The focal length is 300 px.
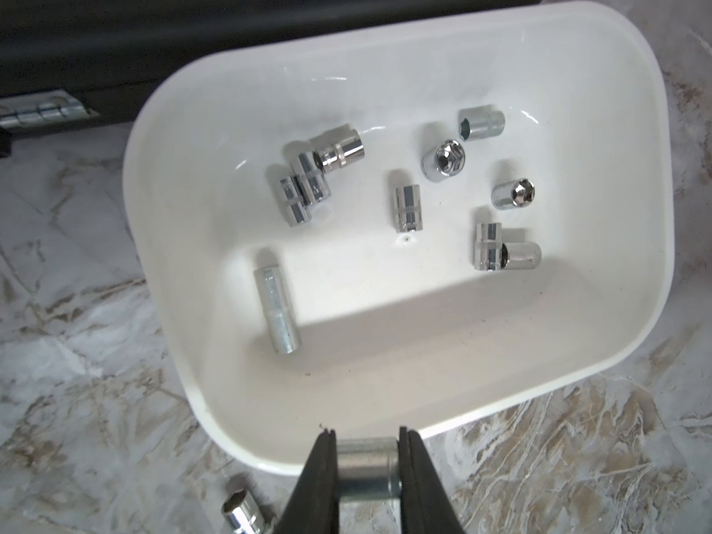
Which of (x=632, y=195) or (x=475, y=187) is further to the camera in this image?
(x=475, y=187)

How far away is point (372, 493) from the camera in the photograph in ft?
0.25

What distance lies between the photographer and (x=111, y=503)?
0.18 m

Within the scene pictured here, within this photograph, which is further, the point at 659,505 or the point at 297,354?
the point at 659,505

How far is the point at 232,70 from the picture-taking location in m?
0.11

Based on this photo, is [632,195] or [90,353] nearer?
[632,195]

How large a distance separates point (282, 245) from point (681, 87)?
0.30 metres

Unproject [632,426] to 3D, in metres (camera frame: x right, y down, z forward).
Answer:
(0.232, 0.125, 0.236)

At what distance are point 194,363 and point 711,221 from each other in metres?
0.37

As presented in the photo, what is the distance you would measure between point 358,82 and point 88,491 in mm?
263

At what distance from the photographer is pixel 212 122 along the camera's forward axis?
12.9cm

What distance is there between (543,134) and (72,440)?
0.33m

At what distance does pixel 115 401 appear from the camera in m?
0.18

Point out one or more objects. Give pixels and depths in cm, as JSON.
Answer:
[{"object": "storage box", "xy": [410, 360], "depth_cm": 19.6}, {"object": "held socket", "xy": [366, 471], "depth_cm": 7.7}]

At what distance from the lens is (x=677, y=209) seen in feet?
0.73

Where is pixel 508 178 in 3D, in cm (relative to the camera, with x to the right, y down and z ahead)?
(10.3, -5.5, 19.9)

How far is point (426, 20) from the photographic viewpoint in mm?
121

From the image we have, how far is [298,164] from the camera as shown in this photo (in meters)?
0.17
